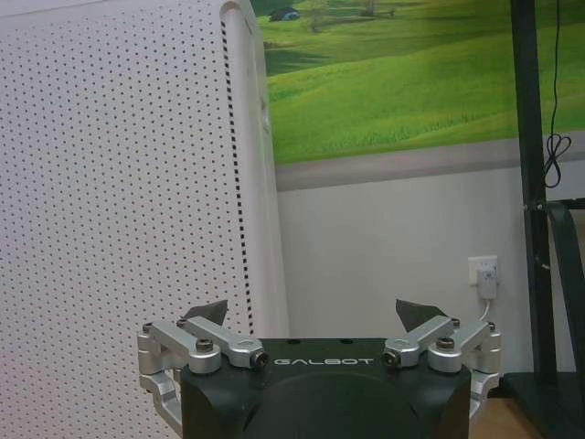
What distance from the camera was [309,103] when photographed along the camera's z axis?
1.089 meters

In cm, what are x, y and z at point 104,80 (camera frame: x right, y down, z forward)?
(-31.6, -24.1, 59.6)

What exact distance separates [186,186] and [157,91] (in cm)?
16.4

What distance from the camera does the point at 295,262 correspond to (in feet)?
3.684

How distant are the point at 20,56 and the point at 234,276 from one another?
52.3 centimetres

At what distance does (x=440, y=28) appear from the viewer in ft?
3.412

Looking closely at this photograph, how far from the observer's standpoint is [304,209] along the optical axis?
1.110 meters

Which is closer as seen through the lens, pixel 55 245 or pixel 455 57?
pixel 55 245

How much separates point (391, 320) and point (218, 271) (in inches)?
27.35

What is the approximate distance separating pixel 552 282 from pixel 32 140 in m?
1.315

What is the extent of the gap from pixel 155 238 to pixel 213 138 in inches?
7.55

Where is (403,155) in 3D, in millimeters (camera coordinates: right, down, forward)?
(326, -204, 1071)

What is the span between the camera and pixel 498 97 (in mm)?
1033

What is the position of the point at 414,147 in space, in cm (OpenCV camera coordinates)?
(35.8, -22.8, 106.6)

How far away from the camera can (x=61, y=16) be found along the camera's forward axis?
599 millimetres

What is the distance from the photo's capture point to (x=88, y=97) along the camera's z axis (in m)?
0.600

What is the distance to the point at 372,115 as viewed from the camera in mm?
1073

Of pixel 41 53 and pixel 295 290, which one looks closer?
pixel 41 53

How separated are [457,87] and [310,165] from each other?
1.590 ft

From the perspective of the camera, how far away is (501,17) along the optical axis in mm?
1020

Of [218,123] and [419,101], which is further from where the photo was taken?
[419,101]
